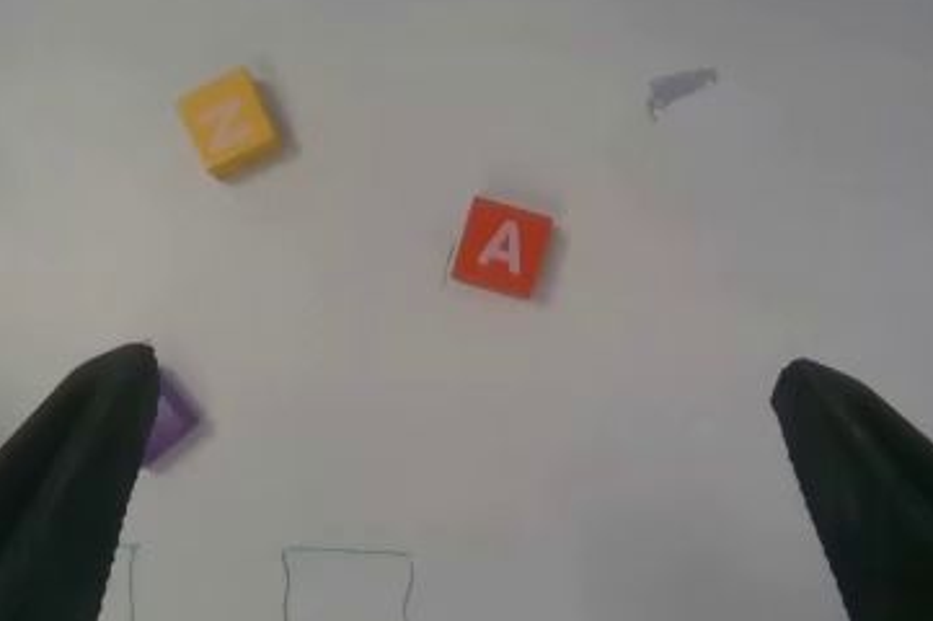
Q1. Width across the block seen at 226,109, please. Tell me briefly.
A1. The real width of the block seen at 226,109 is roughly 30 millimetres.

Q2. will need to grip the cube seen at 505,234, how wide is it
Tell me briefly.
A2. The real-world width of the cube seen at 505,234 is close to 32 millimetres.

